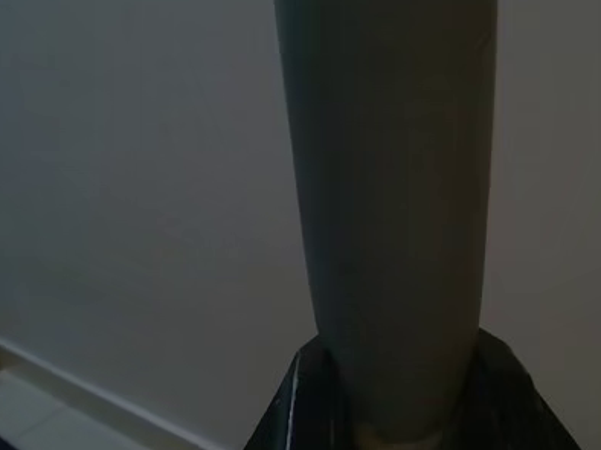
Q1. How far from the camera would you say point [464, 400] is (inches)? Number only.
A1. 3.3

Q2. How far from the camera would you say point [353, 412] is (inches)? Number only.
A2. 3.3

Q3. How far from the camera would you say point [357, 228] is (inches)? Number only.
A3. 2.7

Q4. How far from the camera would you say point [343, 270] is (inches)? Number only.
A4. 2.9

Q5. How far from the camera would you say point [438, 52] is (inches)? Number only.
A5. 2.4

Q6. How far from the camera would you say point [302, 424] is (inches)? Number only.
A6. 2.9

